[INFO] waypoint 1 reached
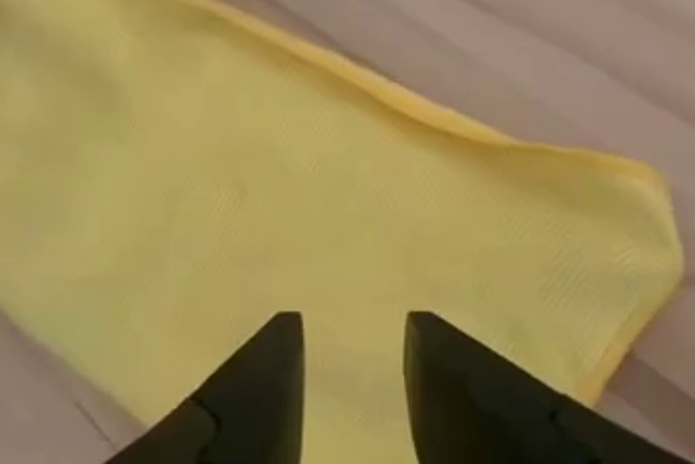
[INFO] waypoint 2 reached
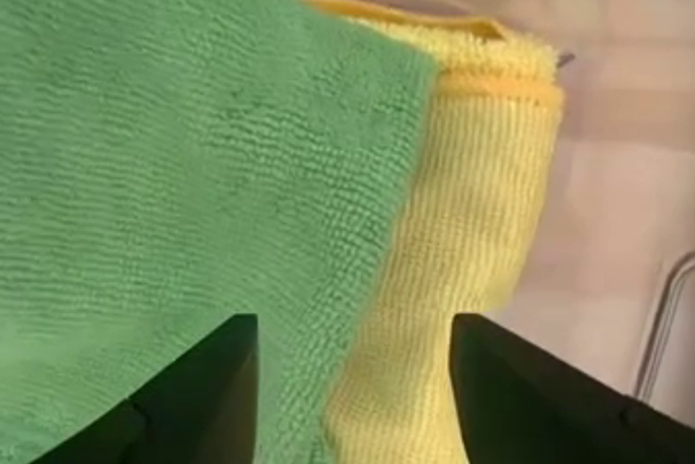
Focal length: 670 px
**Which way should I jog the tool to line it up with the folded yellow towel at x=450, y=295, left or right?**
right

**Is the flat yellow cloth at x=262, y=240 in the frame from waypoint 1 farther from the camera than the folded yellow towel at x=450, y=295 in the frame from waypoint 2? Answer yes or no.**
yes

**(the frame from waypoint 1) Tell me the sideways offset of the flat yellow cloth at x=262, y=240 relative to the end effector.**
1 inch to the left

